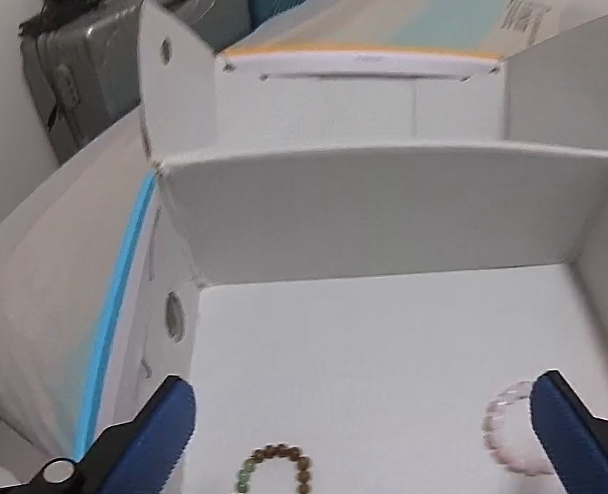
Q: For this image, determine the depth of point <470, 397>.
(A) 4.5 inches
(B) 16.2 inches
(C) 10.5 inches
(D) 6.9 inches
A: C
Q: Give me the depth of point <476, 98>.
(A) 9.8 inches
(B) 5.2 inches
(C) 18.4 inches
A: C
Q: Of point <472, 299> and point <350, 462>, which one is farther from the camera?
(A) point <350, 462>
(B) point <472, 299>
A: B
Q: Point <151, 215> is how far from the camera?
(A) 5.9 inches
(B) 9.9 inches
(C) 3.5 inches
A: B
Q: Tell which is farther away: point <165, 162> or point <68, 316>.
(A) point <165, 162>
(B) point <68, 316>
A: B
